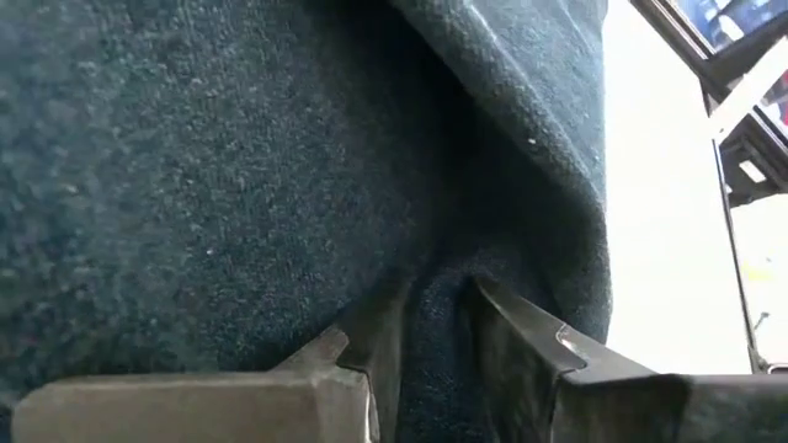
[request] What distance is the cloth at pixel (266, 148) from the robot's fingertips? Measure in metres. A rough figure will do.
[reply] 0.06 metres
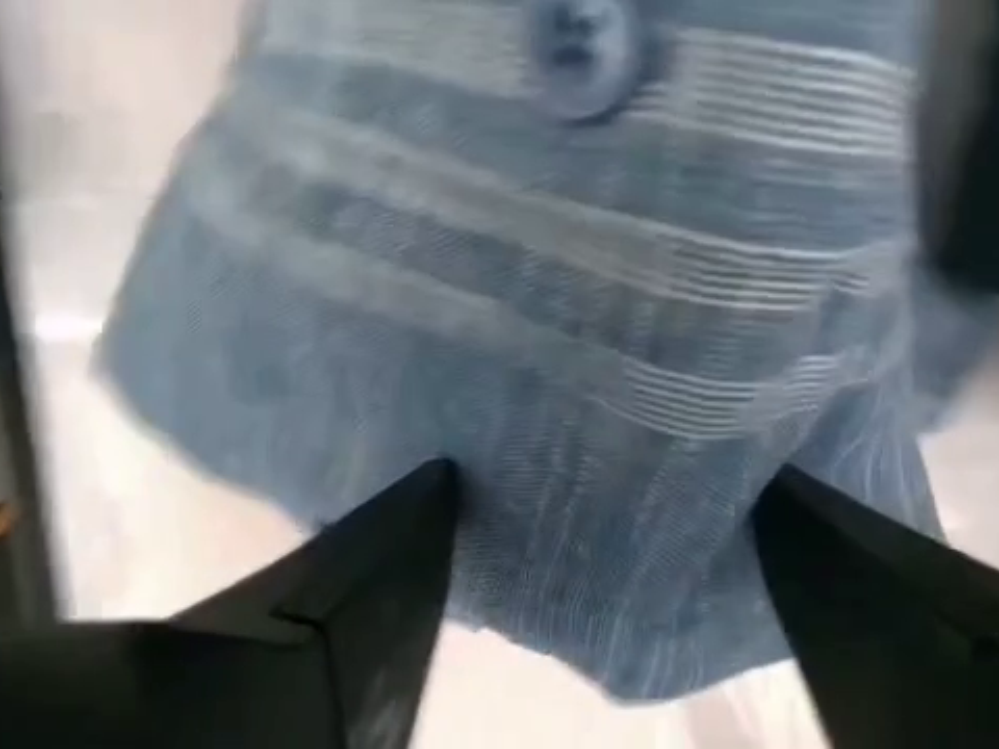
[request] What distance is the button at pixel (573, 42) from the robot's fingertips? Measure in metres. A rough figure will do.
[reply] 0.07 metres
